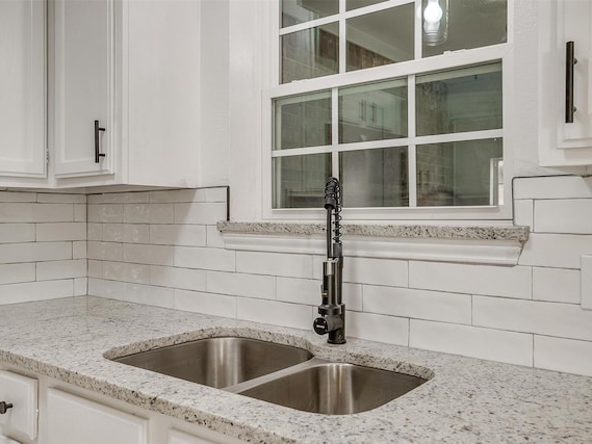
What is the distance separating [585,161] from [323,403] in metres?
0.85

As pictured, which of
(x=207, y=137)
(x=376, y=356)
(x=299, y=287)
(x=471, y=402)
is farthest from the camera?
(x=207, y=137)

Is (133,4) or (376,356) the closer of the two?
(376,356)

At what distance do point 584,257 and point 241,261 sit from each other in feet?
3.55

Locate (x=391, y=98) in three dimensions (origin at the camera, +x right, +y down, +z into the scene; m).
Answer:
(0.30, -0.39, 1.66)

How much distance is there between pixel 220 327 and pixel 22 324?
67 cm

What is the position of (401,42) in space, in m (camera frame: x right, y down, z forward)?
(0.33, -0.56, 1.66)

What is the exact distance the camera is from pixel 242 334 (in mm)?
1723

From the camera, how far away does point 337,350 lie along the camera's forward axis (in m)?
1.42

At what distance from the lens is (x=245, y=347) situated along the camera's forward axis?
1709 mm

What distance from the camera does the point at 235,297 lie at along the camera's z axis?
1892 mm

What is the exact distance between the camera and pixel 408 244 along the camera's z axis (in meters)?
1.46

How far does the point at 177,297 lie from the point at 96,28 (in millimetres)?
1016

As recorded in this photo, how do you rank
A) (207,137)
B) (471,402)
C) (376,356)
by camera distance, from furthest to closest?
(207,137)
(376,356)
(471,402)

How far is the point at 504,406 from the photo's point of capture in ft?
3.32

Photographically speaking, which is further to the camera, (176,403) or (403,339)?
(403,339)

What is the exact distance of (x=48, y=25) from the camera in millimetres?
2057

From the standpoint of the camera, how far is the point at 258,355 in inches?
66.0

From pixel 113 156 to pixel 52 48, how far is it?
0.58 metres

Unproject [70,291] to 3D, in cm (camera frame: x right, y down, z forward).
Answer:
(-103, 32, 245)

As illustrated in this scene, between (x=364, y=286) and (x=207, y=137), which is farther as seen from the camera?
(x=207, y=137)

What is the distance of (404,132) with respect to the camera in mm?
1632

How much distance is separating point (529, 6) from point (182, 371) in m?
1.39
